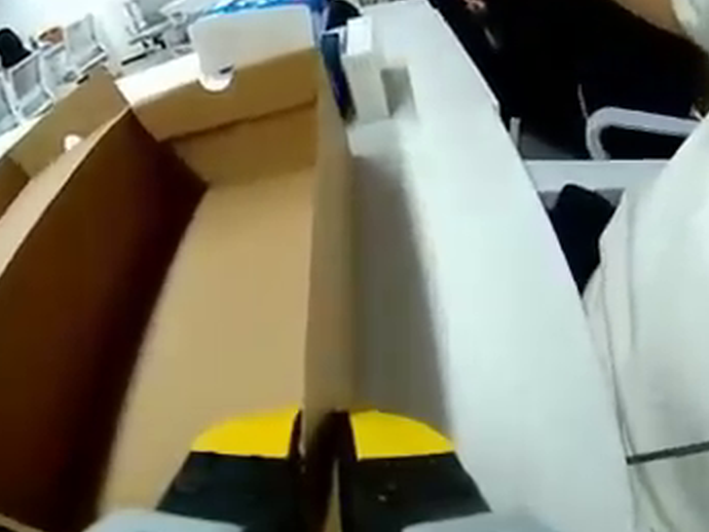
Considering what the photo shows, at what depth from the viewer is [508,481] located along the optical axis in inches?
5.84

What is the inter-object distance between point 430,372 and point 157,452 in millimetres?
131

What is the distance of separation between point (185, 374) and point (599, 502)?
197 mm

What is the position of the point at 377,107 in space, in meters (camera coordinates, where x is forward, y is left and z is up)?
(0.351, -0.021, 0.134)

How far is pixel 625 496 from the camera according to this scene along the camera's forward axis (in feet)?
0.421

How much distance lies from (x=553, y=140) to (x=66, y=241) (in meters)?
0.831

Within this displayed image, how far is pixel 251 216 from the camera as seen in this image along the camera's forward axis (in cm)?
28.0

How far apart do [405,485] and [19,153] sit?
16.01 inches

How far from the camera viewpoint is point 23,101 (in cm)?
244.8

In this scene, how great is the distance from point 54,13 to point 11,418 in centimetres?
545.8

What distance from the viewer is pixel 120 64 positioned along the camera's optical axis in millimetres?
3678

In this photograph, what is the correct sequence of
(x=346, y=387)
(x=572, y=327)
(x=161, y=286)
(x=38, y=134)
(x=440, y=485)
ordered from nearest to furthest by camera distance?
(x=440, y=485), (x=346, y=387), (x=572, y=327), (x=161, y=286), (x=38, y=134)

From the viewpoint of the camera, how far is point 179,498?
69 mm

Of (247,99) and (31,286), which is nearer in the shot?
(31,286)

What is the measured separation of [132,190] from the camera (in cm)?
26.2

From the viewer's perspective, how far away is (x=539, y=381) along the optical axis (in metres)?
0.175

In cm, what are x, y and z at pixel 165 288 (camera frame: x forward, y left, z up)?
(24.9, 11.6, -1.6)

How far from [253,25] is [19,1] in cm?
558.4

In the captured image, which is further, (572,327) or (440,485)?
(572,327)

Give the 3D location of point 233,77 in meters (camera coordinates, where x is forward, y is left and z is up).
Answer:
(0.263, 0.081, 0.127)

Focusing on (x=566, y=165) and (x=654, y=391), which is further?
(x=566, y=165)

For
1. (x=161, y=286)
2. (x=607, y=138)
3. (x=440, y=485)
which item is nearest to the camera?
(x=440, y=485)

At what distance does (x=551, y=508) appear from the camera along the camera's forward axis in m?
0.136
